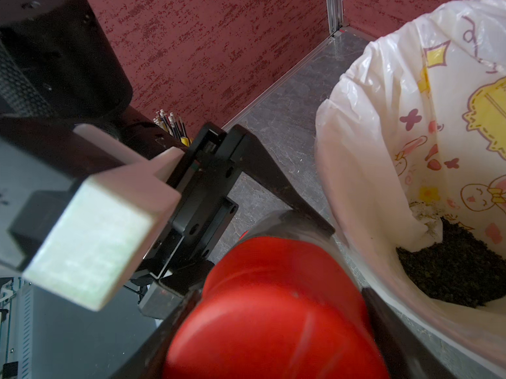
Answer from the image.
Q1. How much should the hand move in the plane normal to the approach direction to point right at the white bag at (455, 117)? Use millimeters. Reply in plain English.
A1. Aligning the claw with the white bag at (455, 117) in gripper coordinates takes 183 millimeters right and 41 millimeters up.

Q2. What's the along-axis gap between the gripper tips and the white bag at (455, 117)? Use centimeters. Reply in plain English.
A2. In the gripper's forward direction, the gap from the tips to the white bag at (455, 117) measures 16.9 centimeters.

